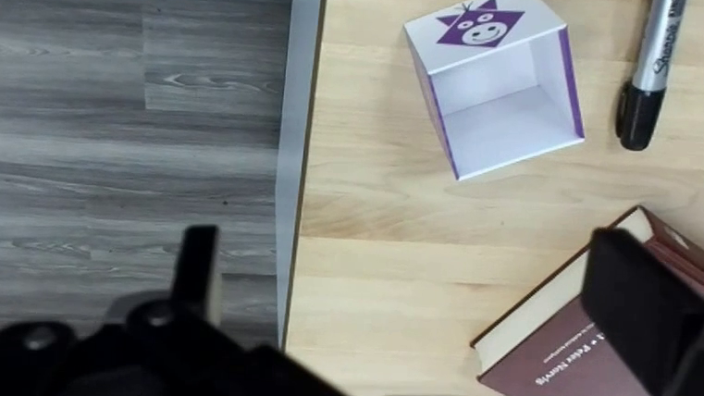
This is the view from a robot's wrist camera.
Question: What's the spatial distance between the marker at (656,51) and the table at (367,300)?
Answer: roughly 0.30 m

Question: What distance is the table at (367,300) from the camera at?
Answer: roughly 0.61 m

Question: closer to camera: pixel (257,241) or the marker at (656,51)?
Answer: the marker at (656,51)

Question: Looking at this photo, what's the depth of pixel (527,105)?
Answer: roughly 0.49 m

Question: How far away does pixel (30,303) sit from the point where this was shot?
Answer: roughly 1.73 m

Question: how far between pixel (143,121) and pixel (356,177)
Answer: roughly 1.05 m

